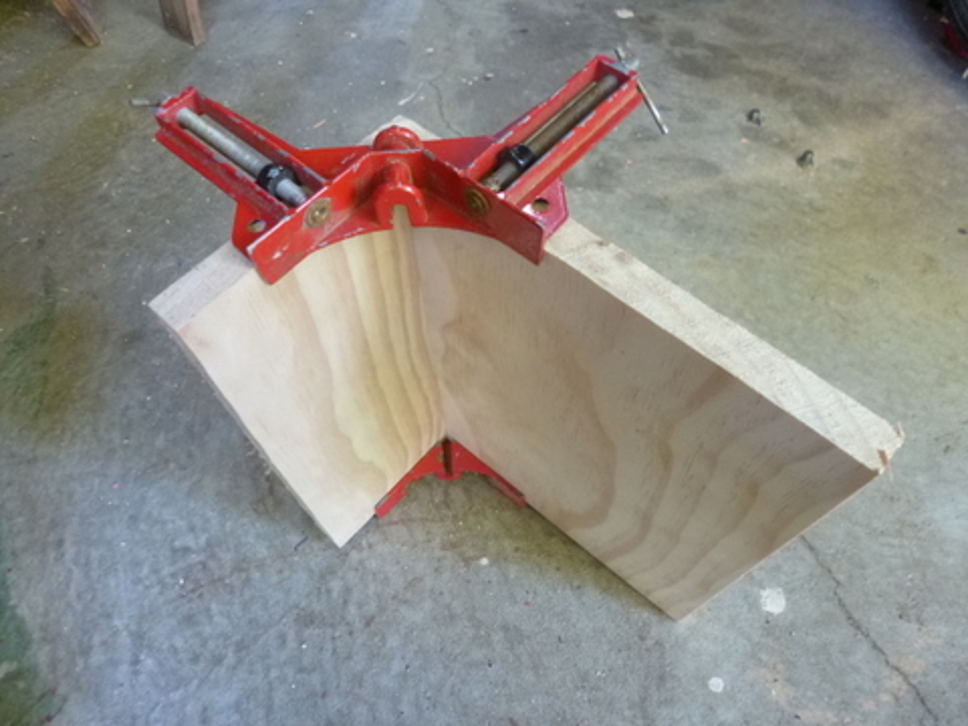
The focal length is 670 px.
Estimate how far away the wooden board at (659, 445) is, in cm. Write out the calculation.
Edges: (418, 232), (833, 510)
Physical span ≈ 29.1 cm
Apparent span = √((833 − 418)² + (510 − 232)²) = 500 px
Depth = focal length × physical span / apparent span = 670 × 29.1 / 500 = 39.0 cm
